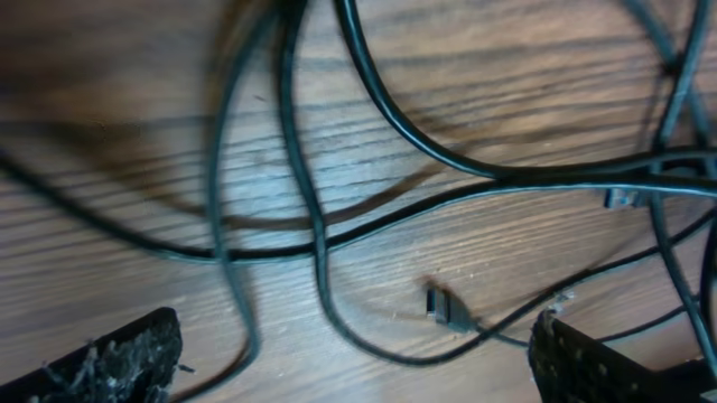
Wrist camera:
How far is the small plug at x=446, y=308 in front of your fingers, counting only the direction they point? Roughly is fine. 74 mm
how far left or right do the fingers have to go to be in line with the small plug at x=446, y=308
Roughly is fine. right by 45 mm
